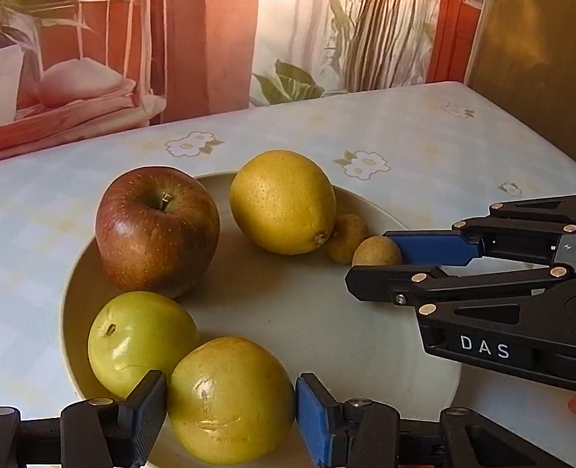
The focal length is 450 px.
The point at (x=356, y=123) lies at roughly sixteen inches from the camera.
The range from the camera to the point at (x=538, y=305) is six inches.
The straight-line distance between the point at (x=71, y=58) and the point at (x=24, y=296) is eleven inches.
